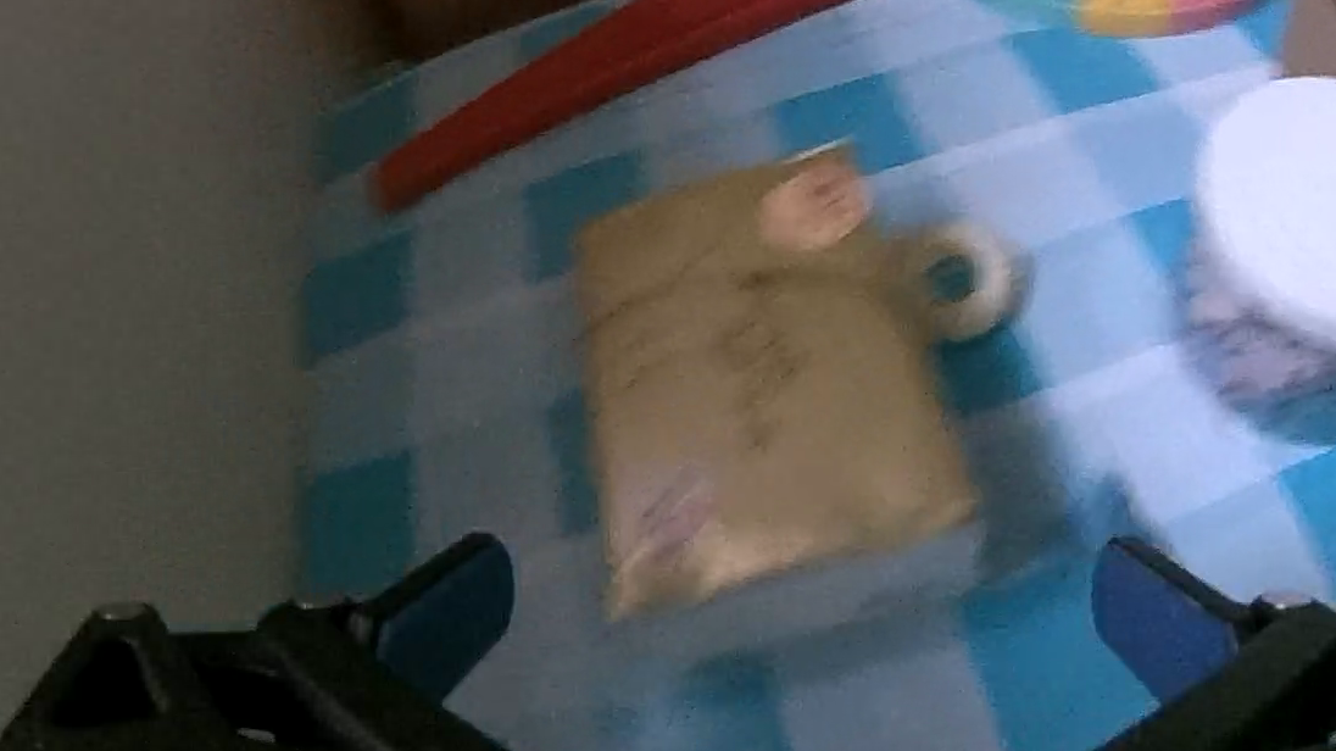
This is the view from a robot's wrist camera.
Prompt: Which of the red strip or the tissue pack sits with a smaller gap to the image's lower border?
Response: The tissue pack

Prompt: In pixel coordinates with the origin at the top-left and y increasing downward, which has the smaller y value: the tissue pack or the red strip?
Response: The red strip

